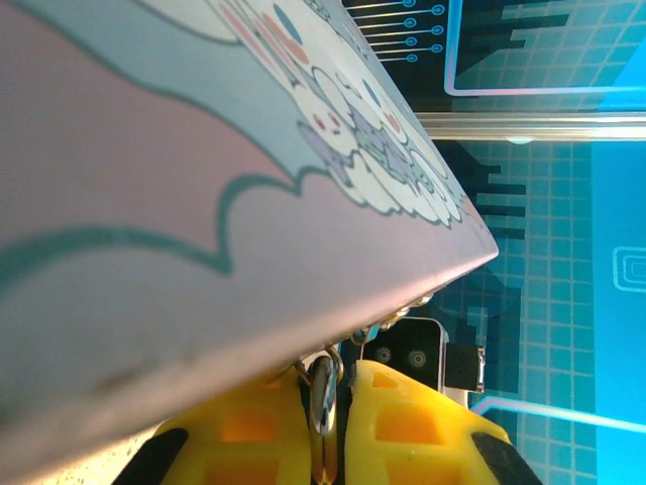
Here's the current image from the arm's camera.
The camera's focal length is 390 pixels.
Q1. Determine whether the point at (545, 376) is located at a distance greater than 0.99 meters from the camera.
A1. No.

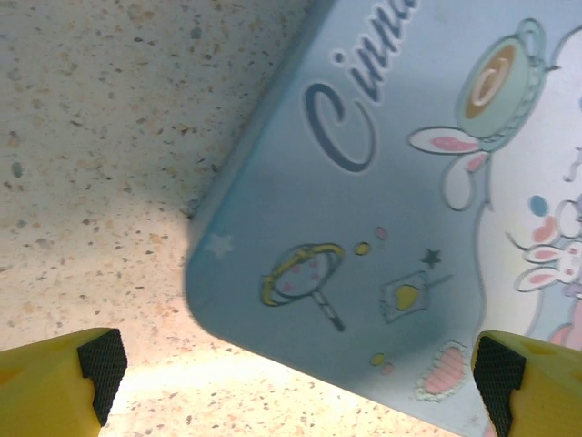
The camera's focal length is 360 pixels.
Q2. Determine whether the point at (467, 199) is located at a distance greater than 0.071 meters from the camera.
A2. Yes.

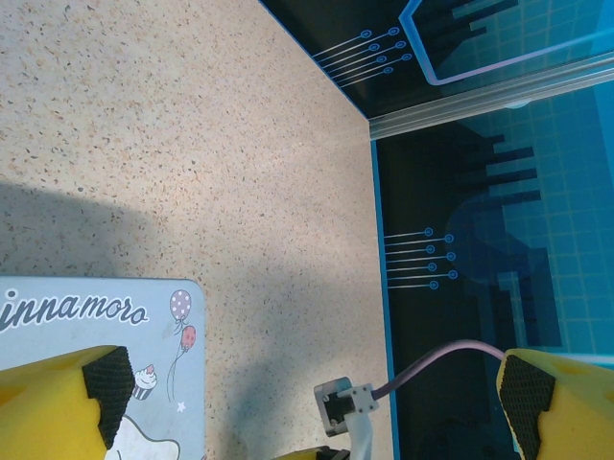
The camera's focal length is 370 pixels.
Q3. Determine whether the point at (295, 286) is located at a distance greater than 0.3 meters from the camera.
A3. Yes.

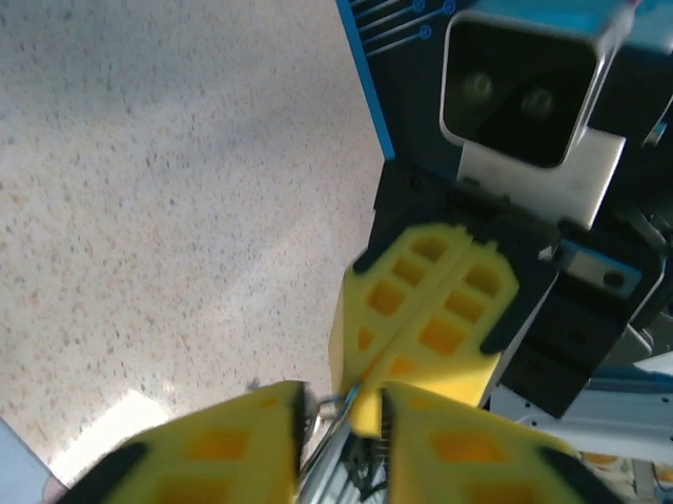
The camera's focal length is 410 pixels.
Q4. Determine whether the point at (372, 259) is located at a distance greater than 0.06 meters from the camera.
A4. Yes.

